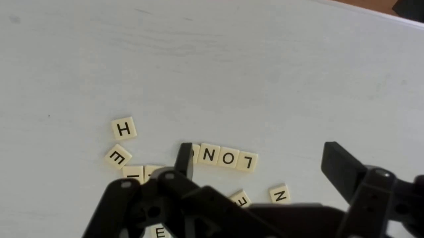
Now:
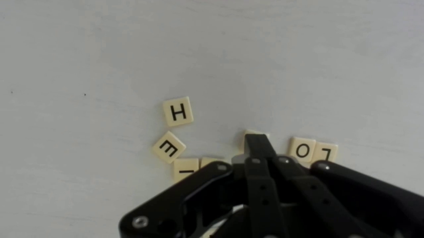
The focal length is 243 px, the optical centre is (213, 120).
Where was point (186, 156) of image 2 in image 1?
[133, 164]
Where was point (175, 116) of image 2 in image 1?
[121, 132]
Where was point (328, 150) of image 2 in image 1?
[250, 158]
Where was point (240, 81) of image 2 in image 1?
[174, 104]
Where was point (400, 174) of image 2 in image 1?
[315, 176]
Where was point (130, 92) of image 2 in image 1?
[84, 113]
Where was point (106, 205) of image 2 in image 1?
[69, 204]
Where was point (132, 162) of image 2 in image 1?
[89, 169]
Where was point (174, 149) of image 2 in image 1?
[122, 158]
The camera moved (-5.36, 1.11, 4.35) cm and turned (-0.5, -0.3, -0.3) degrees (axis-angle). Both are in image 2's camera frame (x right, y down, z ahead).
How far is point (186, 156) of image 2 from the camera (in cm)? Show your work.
Match in image 1: (133, 164)
Lens distortion: small
With the camera's turn undone = (133, 164) rotated by (0.5, 0.3, 0.3) degrees = (134, 161)
Parallax in x = 134 - 186 = -52 px
Pixels from centre = 134 - 213 = -79 px
Depth = (focal length · move right - pixels from centre · move ahead) / parallax = (243 · (-5.36) - (-79) · 4.35) / (-52) = (-1302.48 - (-343.65)) / (-52) = -958.83 / (-52) = 18.4 cm
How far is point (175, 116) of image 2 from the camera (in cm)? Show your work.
Match in image 1: (121, 132)
Lens distortion: small
With the camera's turn undone = (121, 132) rotated by (0.5, 0.3, 0.3) degrees = (122, 129)
Parallax in x = 122 - 175 = -53 px
Pixels from centre = 122 - 213 = -91 px
Depth = (focal length · move right - pixels from centre · move ahead) / parallax = (243 · (-5.36) - (-91) · 4.35) / (-53) = (-1302.48 - (-395.85)) / (-53) = -906.63 / (-53) = 17.1 cm
